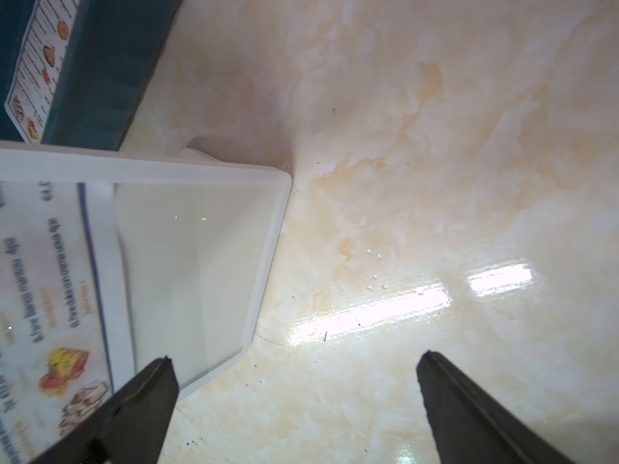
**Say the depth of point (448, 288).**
Looks like 0.182 metres.

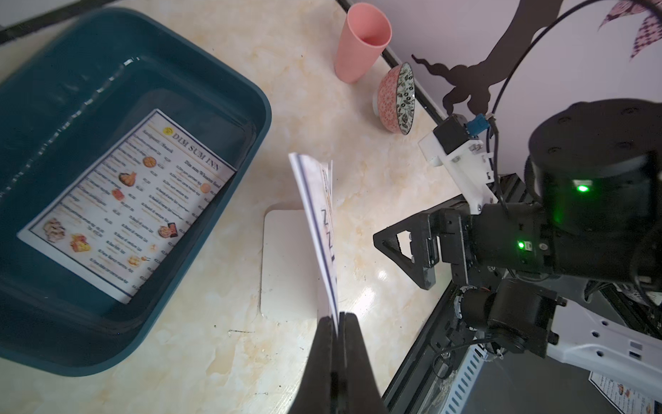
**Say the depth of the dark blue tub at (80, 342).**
Looks like 0.272 metres.

